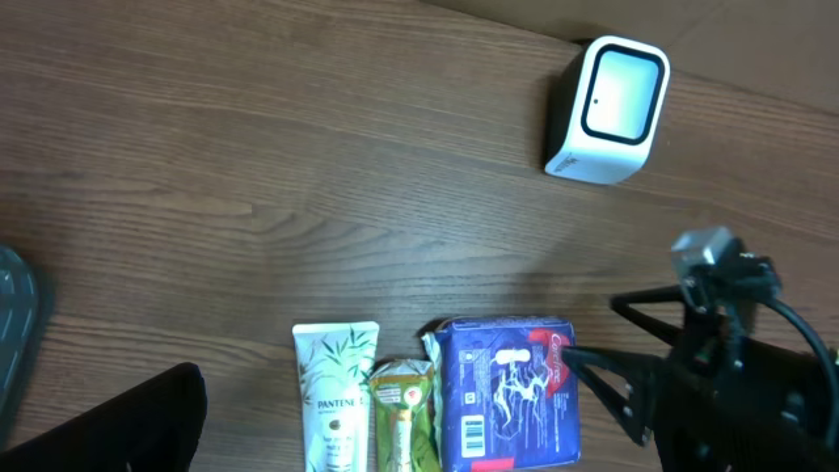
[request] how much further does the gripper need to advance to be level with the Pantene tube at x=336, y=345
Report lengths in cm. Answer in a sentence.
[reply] In the pointing direction, the distance still to close between the jaws and the Pantene tube at x=336, y=345 is 22.7 cm.
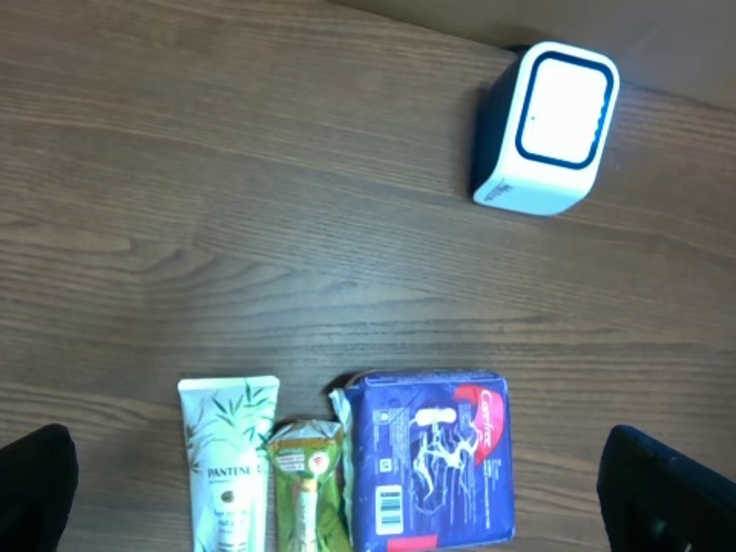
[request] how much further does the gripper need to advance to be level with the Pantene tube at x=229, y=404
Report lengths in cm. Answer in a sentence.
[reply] In the pointing direction, the distance still to close between the jaws and the Pantene tube at x=229, y=404 is 22.7 cm.
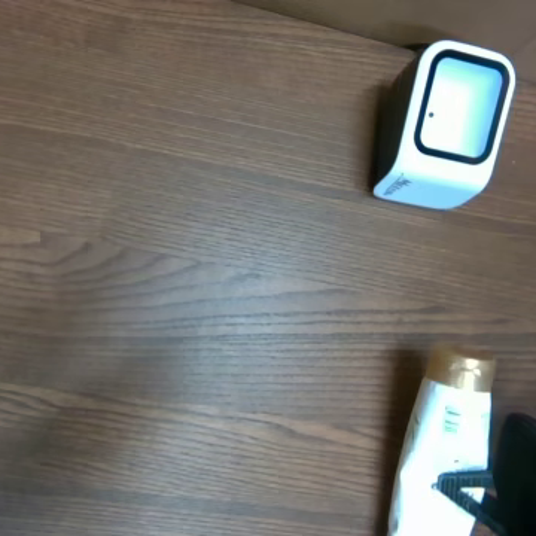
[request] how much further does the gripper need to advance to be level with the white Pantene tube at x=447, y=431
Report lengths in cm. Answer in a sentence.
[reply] In the pointing direction, the distance still to close between the jaws and the white Pantene tube at x=447, y=431 is 22.0 cm.
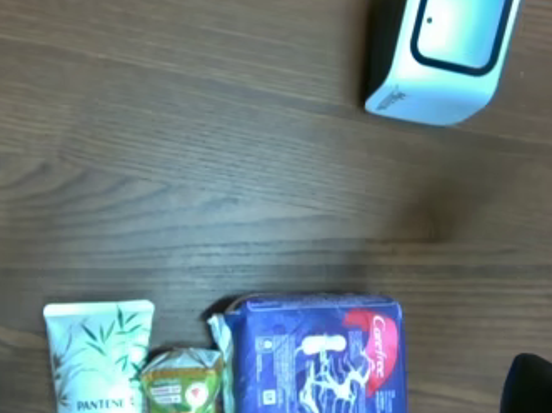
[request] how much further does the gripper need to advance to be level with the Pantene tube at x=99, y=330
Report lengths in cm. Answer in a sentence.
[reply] In the pointing direction, the distance still to close between the jaws and the Pantene tube at x=99, y=330 is 22.7 cm.
